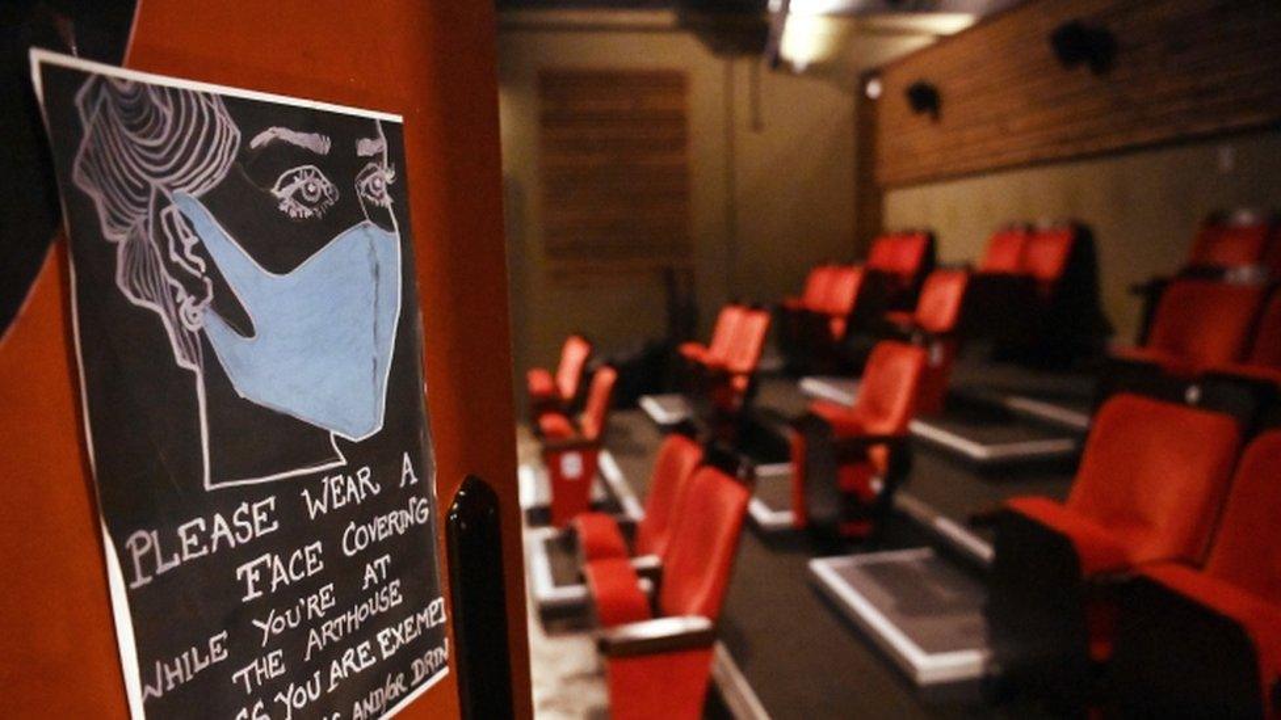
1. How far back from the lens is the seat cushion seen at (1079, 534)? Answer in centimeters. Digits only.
250.4
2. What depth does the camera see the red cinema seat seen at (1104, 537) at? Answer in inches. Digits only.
99.0
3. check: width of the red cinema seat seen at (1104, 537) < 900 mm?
Yes.
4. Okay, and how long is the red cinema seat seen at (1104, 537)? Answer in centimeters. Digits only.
85.5
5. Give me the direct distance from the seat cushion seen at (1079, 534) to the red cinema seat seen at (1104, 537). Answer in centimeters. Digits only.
7.1
